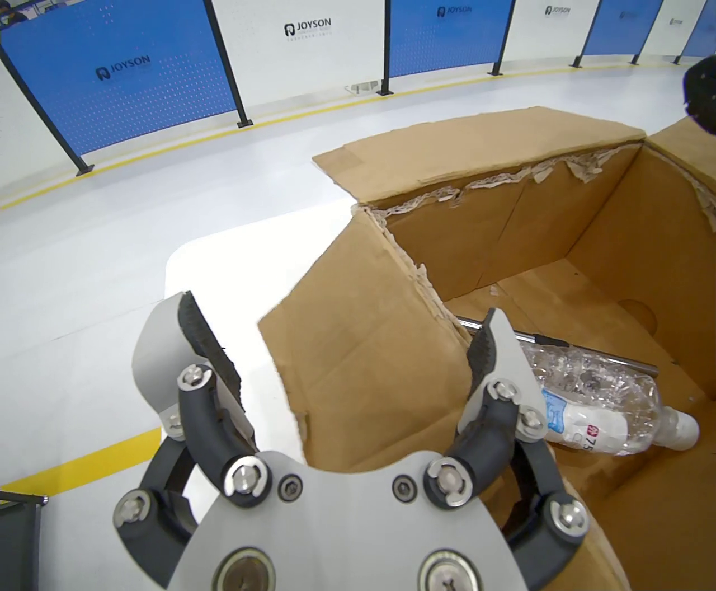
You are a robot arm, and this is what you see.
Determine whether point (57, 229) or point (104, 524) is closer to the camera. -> point (104, 524)
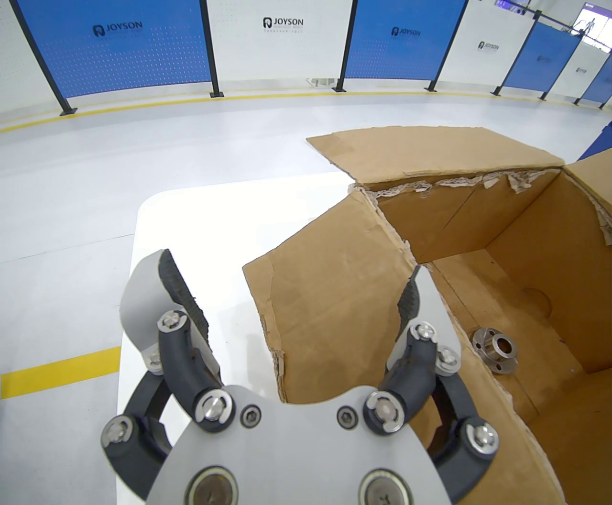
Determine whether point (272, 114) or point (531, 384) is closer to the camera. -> point (531, 384)
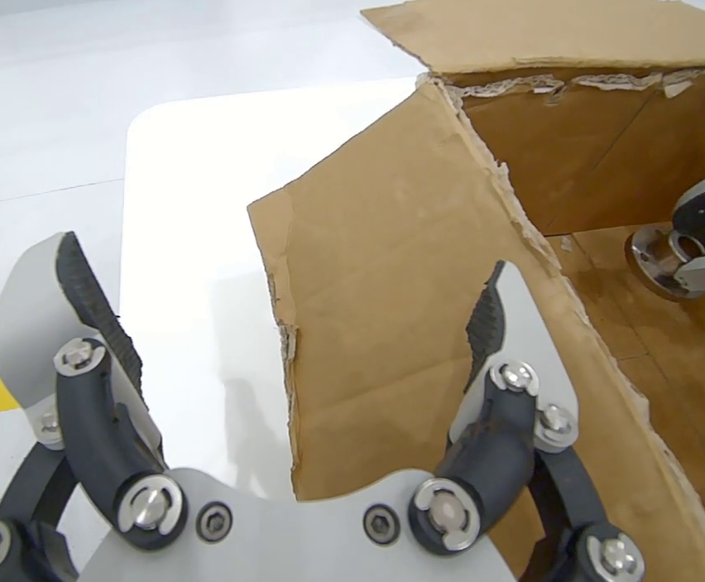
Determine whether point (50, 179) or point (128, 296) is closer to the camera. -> point (128, 296)
